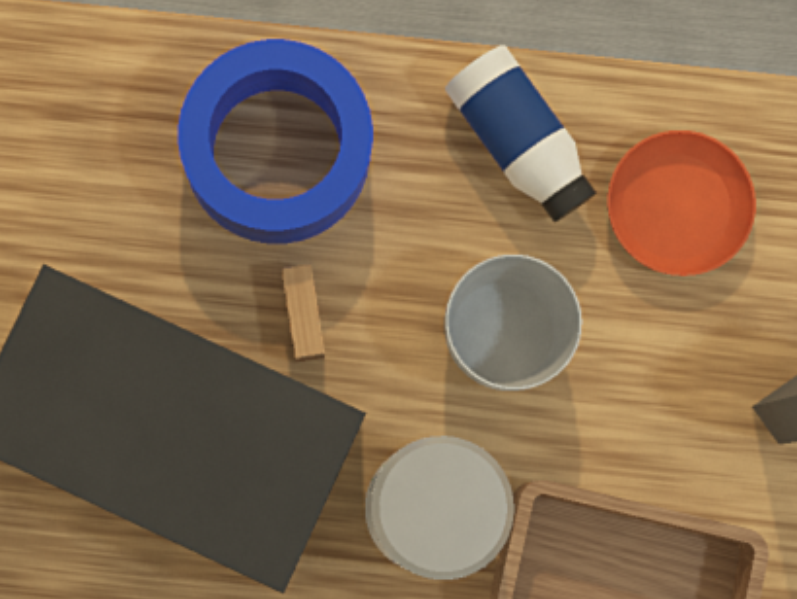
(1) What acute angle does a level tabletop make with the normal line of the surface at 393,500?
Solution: around 90°
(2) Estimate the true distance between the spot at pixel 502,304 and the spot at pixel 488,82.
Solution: around 0.130 m
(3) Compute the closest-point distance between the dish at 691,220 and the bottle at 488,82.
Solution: around 0.008 m
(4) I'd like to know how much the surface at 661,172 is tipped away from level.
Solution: around 0°
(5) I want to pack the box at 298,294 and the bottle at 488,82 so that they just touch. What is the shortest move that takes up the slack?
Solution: around 0.124 m
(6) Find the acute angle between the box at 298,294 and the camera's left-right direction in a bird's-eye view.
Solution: around 81°
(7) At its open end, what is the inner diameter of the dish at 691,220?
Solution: around 0.083 m
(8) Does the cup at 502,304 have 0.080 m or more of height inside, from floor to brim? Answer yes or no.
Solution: no
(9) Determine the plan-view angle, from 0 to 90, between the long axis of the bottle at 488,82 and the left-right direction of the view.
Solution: around 55°
